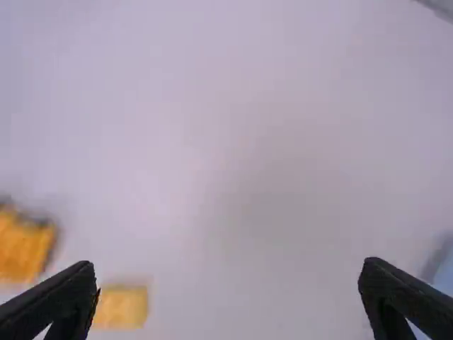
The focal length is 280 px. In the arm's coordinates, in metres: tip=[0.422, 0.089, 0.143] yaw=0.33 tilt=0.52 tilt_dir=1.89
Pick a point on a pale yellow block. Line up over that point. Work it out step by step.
Pale yellow block: at (122, 309)
Going straight down, the gripper lands at: (229, 220)
Error right in the image ≈ -0.107 m
Error up in the image ≈ -0.088 m
Image right, in the arm's axes = (cos(yaw), sin(yaw)) = (cos(0.33), sin(0.33)) = (0.946, 0.324)
Image up, in the arm's axes = (-sin(yaw), cos(yaw)) = (-0.324, 0.946)
Move = error right * image right + error up * image up = -0.107 * (0.946, 0.324) + (-0.088) * (-0.324, 0.946) = (-0.073, -0.118) m
New position = tip + move = (0.422, 0.089) + (-0.073, -0.118) = (0.349, -0.029) m
Length of the move = sqrt((-0.073)^2 + (-0.118)^2) = 0.139 m
Lined up already (within 0.02 m)? 0.139 >= 0.02, so no
